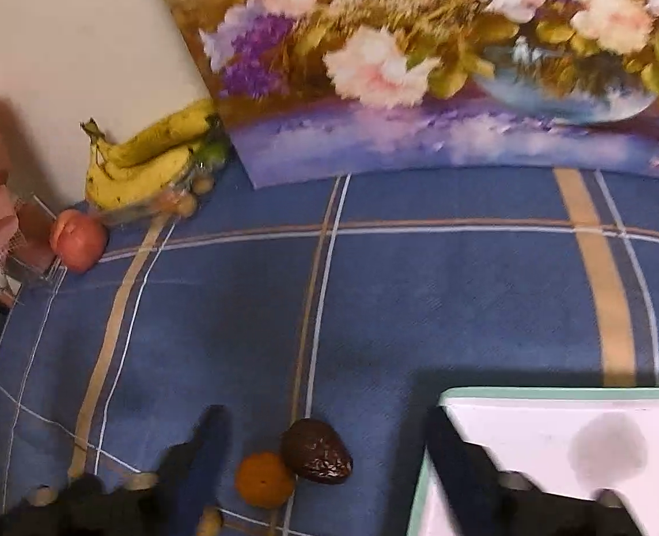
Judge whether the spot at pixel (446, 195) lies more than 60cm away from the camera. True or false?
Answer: false
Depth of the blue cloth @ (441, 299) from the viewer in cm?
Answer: 22.5cm
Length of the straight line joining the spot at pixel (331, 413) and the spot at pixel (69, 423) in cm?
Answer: 28.9cm
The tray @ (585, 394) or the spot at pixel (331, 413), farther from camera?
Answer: the spot at pixel (331, 413)
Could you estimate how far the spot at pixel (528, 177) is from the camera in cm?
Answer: 26.0cm
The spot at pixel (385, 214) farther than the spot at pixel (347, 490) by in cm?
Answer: 10.3cm
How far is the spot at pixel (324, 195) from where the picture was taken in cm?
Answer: 31.6cm
